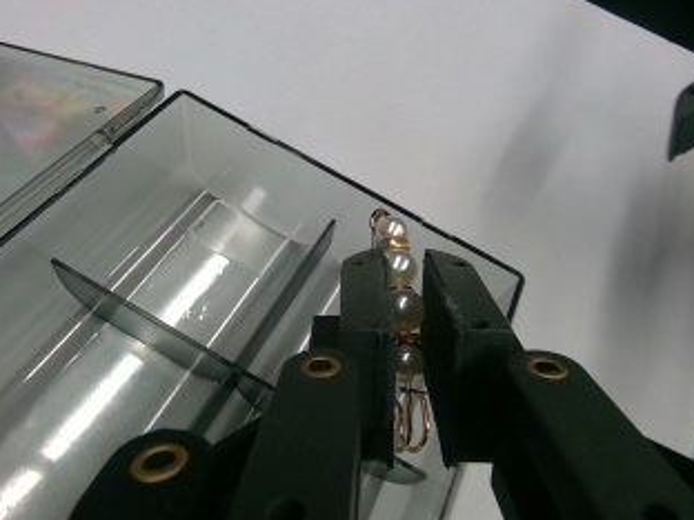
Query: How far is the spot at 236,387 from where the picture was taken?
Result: Approximately 15cm.
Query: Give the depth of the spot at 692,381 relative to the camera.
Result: Close to 19cm.
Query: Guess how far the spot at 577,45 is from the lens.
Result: I'd estimate 30cm.
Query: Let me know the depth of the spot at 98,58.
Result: Maybe 21cm.
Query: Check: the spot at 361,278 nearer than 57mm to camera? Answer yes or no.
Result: No
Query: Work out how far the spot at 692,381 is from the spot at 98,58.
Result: Just about 29cm.
